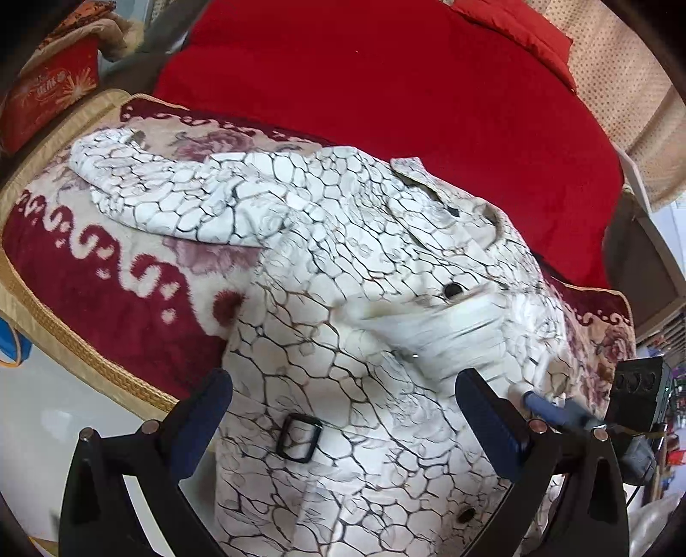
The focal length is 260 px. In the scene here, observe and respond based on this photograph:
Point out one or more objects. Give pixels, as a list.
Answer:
- patterned blanket [107, 274]

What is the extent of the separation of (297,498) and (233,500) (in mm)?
48

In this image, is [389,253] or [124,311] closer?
[124,311]

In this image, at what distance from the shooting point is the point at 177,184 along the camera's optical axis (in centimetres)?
21.7

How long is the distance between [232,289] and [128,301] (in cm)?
10.0

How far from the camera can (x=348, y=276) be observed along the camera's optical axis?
251 millimetres

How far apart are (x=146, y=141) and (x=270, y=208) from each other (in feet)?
1.088

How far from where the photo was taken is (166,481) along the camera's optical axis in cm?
4.3

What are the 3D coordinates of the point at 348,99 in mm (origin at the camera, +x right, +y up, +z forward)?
(12, 397, 425)

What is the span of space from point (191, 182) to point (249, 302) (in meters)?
0.150

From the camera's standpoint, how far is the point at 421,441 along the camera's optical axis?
18.4 centimetres

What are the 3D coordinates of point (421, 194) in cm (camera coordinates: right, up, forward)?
(11.1, 14.0, 33.7)

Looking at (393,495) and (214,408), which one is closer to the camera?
(214,408)

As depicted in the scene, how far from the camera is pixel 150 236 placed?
0.205 m

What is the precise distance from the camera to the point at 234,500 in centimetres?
13.3

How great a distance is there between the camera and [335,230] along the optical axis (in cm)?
26.9

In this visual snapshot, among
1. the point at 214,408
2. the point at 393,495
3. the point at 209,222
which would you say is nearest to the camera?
the point at 214,408

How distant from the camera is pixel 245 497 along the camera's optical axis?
0.445 feet
